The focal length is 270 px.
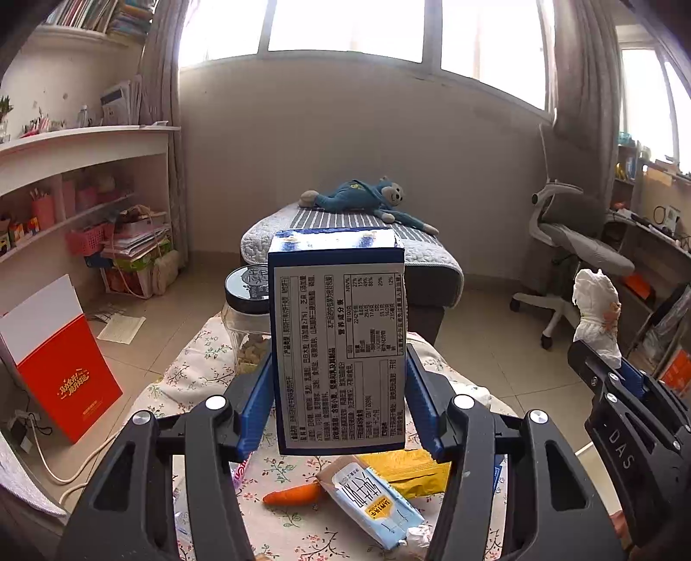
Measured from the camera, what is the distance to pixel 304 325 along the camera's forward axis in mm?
103

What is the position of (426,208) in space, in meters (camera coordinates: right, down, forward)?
(0.407, -0.364, 1.176)

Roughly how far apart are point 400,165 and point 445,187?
0.24m

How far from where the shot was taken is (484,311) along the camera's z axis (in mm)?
1151

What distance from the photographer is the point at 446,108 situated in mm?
945

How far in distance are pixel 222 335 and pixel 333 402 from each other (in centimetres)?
42.4

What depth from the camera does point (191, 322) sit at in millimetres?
894

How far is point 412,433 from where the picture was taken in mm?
323

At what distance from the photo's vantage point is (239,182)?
1117 millimetres

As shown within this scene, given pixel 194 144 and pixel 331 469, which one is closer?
pixel 331 469

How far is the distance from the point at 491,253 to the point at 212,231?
1469 millimetres

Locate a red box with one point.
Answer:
(60,362)

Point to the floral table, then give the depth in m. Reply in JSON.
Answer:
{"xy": [194, 375], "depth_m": 0.373}

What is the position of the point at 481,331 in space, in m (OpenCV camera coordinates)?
(0.602, 0.193, 1.010)

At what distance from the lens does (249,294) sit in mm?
310

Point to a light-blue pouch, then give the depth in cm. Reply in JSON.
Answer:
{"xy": [371, 500], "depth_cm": 20.3}

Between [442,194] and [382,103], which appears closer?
[382,103]

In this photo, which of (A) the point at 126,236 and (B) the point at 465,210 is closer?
(A) the point at 126,236

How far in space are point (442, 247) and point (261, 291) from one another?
0.54 metres

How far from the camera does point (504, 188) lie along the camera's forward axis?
110.1 cm
